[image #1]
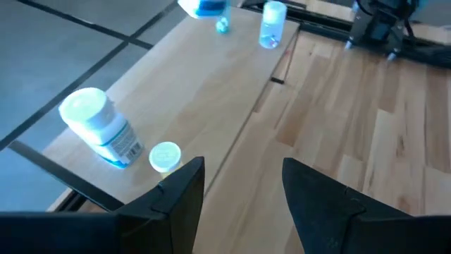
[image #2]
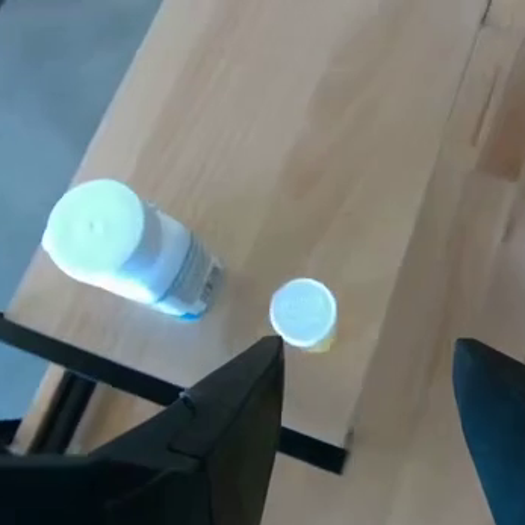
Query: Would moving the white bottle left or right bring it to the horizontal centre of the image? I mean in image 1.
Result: right
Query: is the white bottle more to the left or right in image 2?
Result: left
